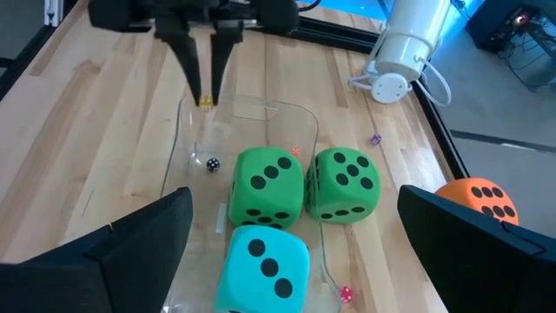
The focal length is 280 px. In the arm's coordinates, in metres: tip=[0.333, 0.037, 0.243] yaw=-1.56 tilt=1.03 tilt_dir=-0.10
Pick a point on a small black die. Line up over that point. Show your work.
Small black die: at (213, 163)
Going straight down, the gripper lands at: (251, 298)
Gap right in the picture ~ -0.057 m
Gap up in the picture ~ 0.180 m
Picture right, in the arm's axes = (cos(yaw), sin(yaw)) = (cos(-1.56), sin(-1.56)) = (0.011, -1.000)
Picture up, in the arm's axes = (-sin(yaw), cos(yaw)) = (1.000, 0.011)
Move = gap right * picture right + gap up * picture up = -0.057 * (0.011, -1.000) + 0.180 * (1.000, 0.011) = (0.179, 0.059) m
Goal = tip + move = (0.333, 0.037) + (0.179, 0.059) = (0.512, 0.096) m
Length of the move = sqrt(0.179**2 + 0.059**2) = 0.188 m
Lined up before moving (within 0.02 m)? 0.188 >= 0.02, so no
